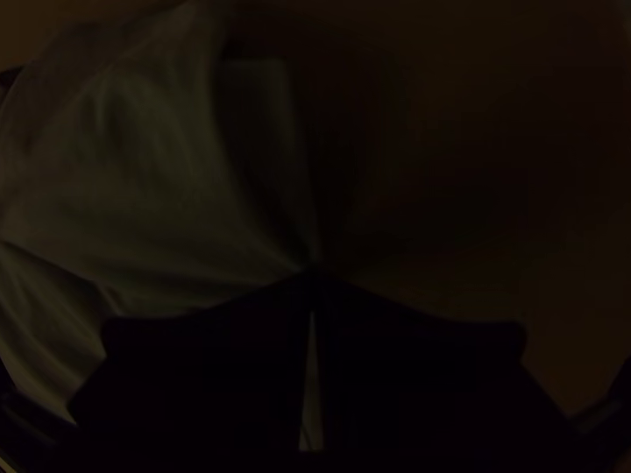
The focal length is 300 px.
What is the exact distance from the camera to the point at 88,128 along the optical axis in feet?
0.285

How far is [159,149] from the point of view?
0.303 ft

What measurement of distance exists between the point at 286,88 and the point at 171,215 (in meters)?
0.059

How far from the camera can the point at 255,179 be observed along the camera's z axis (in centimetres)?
9.6

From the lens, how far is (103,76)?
85 mm

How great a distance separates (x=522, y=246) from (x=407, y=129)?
8.3cm

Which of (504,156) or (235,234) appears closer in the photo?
(235,234)

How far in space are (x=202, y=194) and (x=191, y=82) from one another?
0.039 metres

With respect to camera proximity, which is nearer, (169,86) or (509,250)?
(169,86)

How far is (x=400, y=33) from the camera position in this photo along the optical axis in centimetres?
11.6

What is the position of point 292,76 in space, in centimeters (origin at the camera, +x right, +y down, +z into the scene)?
(-1.0, -6.8, 11.5)

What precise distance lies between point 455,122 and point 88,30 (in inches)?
7.28

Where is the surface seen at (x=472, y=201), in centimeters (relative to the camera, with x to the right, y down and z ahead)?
(7.1, -1.4, 12.2)

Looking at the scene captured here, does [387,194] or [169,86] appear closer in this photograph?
[169,86]

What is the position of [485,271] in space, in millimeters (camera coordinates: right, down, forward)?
(79, 19, 125)

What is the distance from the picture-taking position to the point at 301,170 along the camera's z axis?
103mm

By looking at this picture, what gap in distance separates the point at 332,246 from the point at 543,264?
0.379 feet

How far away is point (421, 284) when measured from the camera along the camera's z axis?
12.4cm

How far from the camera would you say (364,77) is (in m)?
0.117

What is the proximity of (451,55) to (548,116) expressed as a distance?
0.223 ft

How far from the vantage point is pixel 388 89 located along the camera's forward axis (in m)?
0.118
